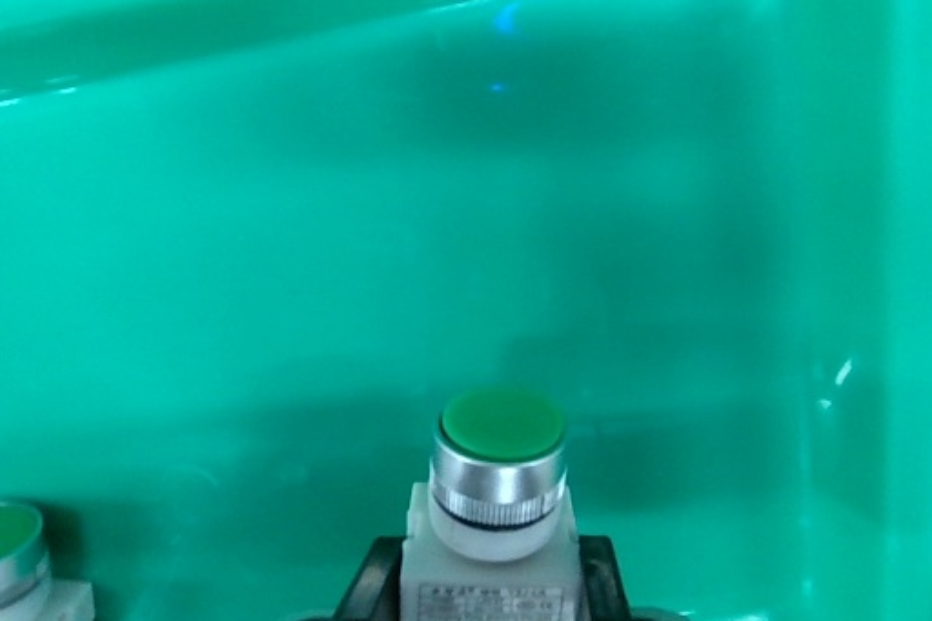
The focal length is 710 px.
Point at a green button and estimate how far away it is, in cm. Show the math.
Position in the image: (499, 425)
Edges: (443, 425), (563, 425)
Size in pixels = 563 - 443 = 120 px
True size ~ 2.4 cm
Distance from the camera = focal length * true size / size in pixels = 710 * 2.4 / 120 = 14.2 cm
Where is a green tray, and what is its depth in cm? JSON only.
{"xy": [324, 152], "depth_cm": 16.3}
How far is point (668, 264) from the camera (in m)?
0.18
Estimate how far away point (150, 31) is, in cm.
14.1
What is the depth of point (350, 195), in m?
0.17
